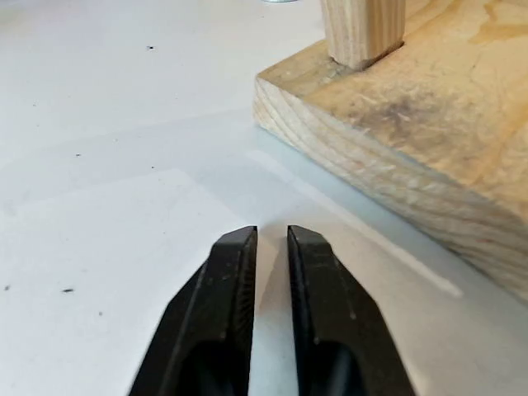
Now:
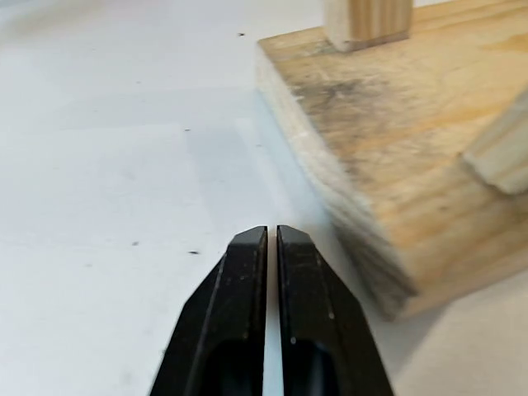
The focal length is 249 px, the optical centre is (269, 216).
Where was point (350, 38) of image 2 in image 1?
moved
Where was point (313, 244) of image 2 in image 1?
on the gripper
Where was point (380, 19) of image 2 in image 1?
moved
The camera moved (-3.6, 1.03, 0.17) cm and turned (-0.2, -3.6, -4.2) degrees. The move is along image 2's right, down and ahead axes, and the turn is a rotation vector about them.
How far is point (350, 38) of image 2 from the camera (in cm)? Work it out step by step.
In image 1: it moved, so can't triangulate
Depth by eye ~ 11.7 cm
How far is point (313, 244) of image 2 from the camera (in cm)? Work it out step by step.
In image 1: it moves with the camera, so can't triangulate
Depth by eye ~ 8.4 cm
